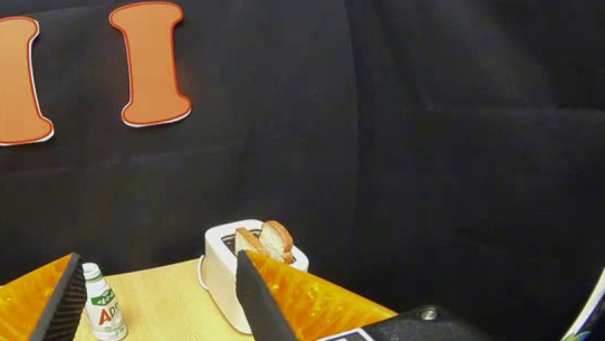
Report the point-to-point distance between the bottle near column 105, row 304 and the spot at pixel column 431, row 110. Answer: 86.2 centimetres
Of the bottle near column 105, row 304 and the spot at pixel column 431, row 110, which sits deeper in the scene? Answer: the spot at pixel column 431, row 110
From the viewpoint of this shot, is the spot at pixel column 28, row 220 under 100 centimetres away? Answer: yes
